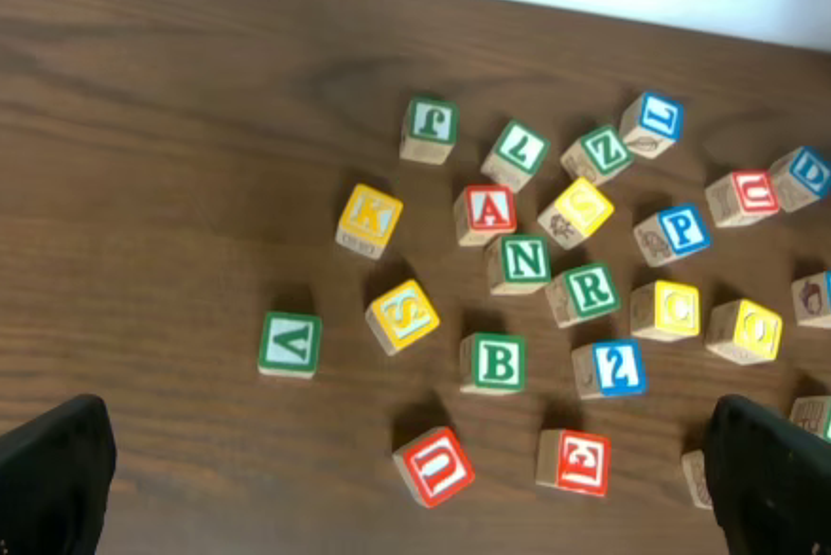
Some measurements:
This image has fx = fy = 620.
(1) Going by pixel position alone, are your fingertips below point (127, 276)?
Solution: yes
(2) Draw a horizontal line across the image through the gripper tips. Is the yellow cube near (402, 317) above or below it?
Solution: above
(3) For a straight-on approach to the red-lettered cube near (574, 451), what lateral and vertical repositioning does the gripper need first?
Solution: right 9.3 cm, down 19.1 cm
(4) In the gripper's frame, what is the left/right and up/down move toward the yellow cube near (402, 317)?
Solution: left 0.1 cm, down 13.0 cm
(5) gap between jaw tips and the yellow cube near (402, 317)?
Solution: 24.9 cm
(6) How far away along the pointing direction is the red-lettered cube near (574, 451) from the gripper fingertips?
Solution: 17.3 cm
